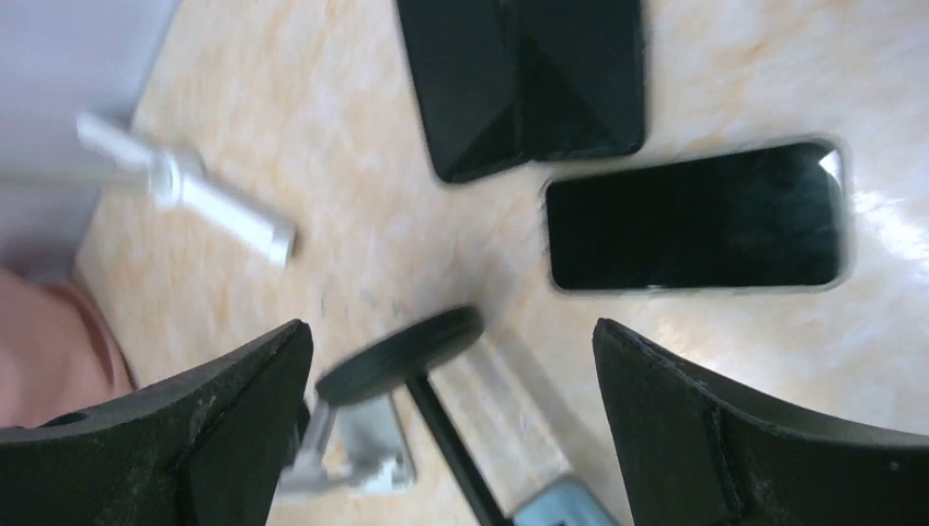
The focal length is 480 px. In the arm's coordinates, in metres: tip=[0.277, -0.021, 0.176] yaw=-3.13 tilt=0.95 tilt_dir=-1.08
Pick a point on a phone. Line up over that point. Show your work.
Phone: pixel (726, 219)
Going straight down, the gripper lands at: (596, 287)
Error right in the picture: about 0.067 m
Error up in the picture: about 0.040 m
Picture right, in the arm's axes = (cos(yaw), sin(yaw)) = (cos(-3.13), sin(-3.13)) = (-1.000, -0.012)
Picture up, in the arm's axes = (-sin(yaw), cos(yaw)) = (0.012, -1.000)
Move = error right * picture right + error up * picture up = 0.067 * (-1.000, -0.012) + 0.040 * (0.012, -1.000) = (-0.067, -0.041) m
Target = tip + move = (0.277, -0.021) + (-0.067, -0.041) = (0.210, -0.062) m
Distance to move = sqrt((-0.067)^2 + (-0.041)^2) = 0.079 m
Already lined up (within 0.02 m)? 0.079 >= 0.02, so no
